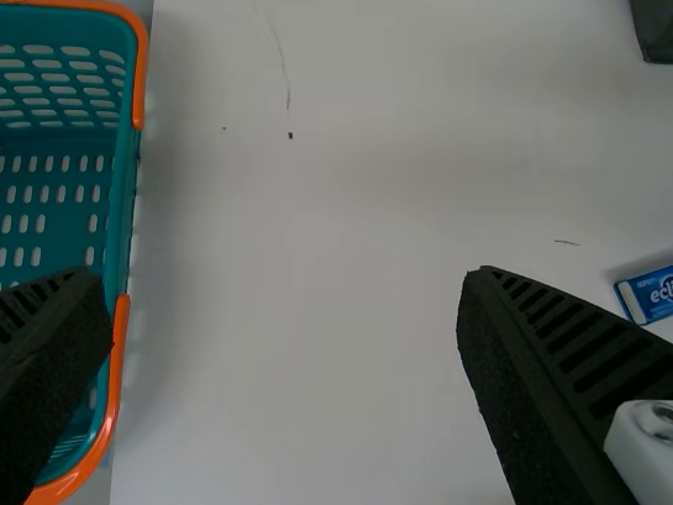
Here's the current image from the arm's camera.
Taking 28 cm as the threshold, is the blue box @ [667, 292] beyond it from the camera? yes
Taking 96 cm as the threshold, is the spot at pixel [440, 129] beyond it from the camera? no
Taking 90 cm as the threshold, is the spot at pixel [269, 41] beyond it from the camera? no
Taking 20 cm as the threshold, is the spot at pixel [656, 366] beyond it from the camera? no
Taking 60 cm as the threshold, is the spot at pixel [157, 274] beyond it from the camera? no
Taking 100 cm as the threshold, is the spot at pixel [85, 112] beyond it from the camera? no
